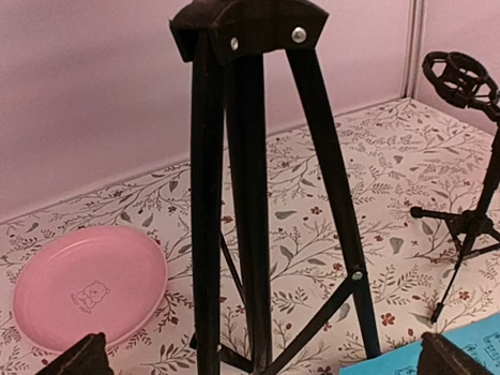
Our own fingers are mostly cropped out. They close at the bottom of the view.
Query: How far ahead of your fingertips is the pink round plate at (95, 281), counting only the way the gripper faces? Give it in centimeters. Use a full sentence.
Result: Along where the gripper points, the separation between its tips and the pink round plate at (95, 281) is 24.5 cm.
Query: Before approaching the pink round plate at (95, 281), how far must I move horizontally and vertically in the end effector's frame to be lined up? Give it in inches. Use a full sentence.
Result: The in-plane displacement from the gripper axis to the pink round plate at (95, 281) amounts to 8.1 in to the left and 8.0 in down.
